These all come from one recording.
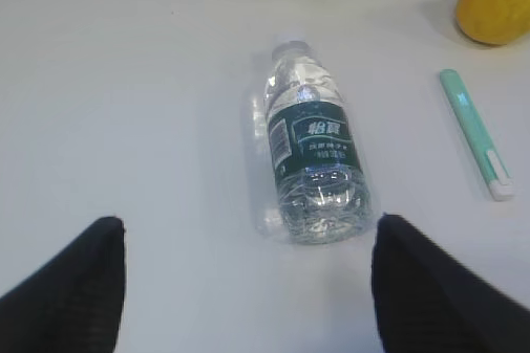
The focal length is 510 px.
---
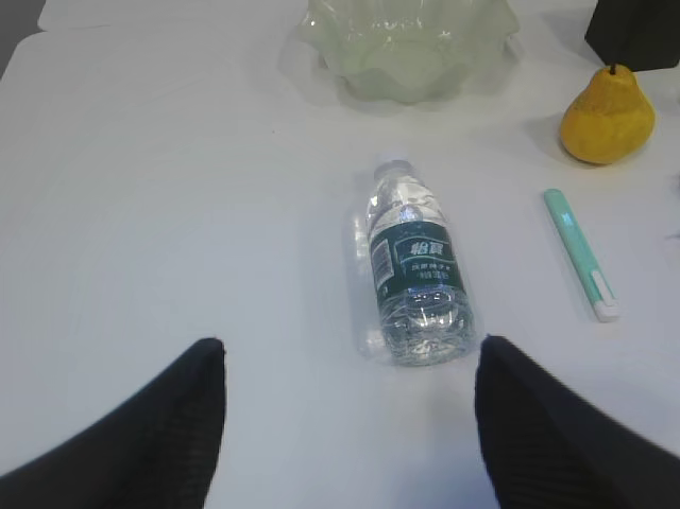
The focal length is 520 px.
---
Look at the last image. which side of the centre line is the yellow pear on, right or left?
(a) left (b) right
(b)
